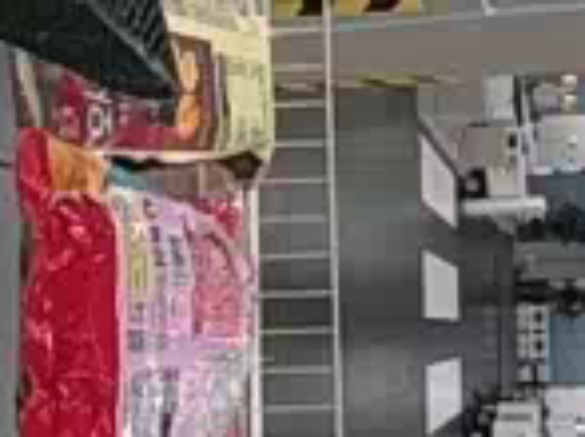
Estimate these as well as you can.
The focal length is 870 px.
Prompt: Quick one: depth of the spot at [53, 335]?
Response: Roughly 15.8 in from the viewpoint.

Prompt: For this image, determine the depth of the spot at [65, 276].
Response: Looks like 15.8 in.

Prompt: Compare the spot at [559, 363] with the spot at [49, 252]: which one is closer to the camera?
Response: The spot at [49, 252], I think.

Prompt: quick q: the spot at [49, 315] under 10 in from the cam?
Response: No.

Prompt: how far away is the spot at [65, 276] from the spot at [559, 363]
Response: Roughly 348.2 in.

